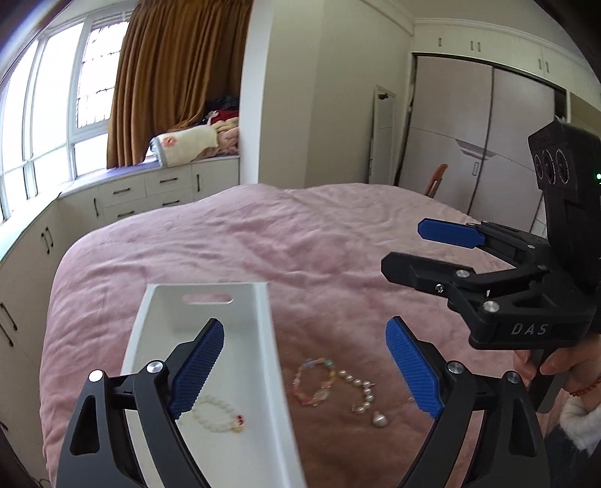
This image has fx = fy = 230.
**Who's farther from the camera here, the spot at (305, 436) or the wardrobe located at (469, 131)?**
the wardrobe located at (469, 131)

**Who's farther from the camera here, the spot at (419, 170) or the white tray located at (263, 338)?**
the spot at (419, 170)

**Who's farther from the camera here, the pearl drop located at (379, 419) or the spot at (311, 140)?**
the spot at (311, 140)

